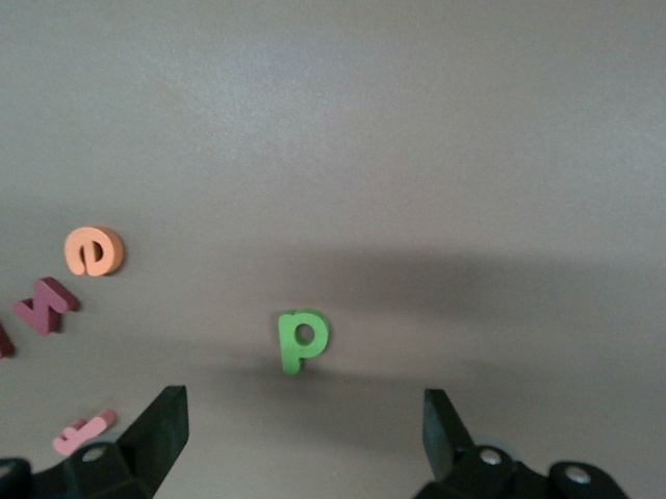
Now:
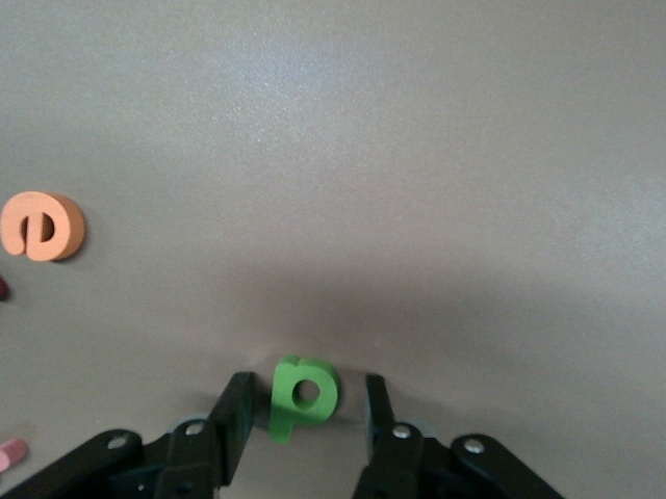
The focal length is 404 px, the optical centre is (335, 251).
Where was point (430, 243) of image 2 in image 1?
[372, 207]
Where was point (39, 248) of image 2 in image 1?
[95, 267]
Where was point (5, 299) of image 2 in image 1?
[78, 309]
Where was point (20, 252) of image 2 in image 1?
[82, 272]
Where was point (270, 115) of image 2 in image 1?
[237, 138]
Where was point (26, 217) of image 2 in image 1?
[81, 246]
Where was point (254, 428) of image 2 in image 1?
[274, 369]
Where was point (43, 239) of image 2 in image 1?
[96, 260]
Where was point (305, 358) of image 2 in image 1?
[300, 309]
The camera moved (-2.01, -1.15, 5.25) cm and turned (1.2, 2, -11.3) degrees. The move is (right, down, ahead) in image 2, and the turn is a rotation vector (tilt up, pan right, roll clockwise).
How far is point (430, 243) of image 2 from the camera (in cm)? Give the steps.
Same point in image 1: (372, 207)
Lens distortion: small
With the camera's turn undone = (372, 207) rotated by (-1.2, -2, 11.3) degrees = (365, 222)
Disparity in x = 365 - 430 = -65 px
Pixels from centre = 365 - 335 = 30 px
Depth = (focal length * move right - pixels from centre * move ahead) / disparity = (404 * (-2.01) - 30 * 5.25) / (-65) = (-812.04 - 157.5) / (-65) = -969.54 / (-65) = 14.9 cm
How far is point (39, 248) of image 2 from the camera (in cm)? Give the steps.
Same point in image 1: (95, 267)
Lens distortion: small
With the camera's turn undone = (95, 267) rotated by (-1.2, -2, 11.3) degrees = (76, 226)
Disparity in x = 76 - 39 = 37 px
Pixels from centre = 76 - 335 = -259 px
Depth = (focal length * move right - pixels from centre * move ahead) / disparity = (404 * (-2.01) - (-259) * 5.25) / 37 = (-812.04 - (-1359.75)) / 37 = 547.71 / 37 = 14.8 cm
